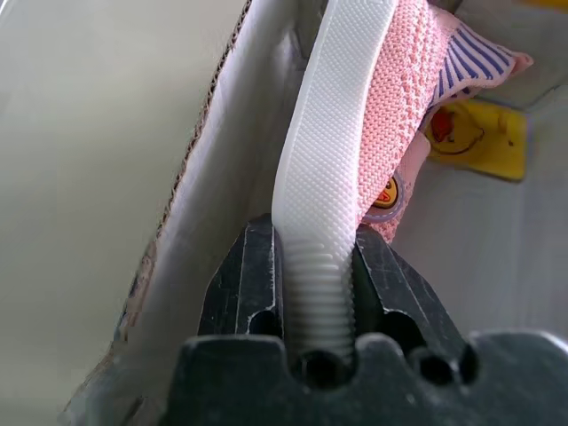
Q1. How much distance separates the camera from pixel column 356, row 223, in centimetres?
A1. 7.9 centimetres

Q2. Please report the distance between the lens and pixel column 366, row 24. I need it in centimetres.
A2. 9.1 centimetres

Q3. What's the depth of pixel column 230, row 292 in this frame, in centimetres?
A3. 6.4 centimetres

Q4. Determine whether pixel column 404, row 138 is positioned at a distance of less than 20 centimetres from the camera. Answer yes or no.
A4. yes

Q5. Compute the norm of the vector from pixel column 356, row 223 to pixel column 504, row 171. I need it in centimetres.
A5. 13.1 centimetres

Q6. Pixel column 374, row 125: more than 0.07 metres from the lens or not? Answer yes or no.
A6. yes

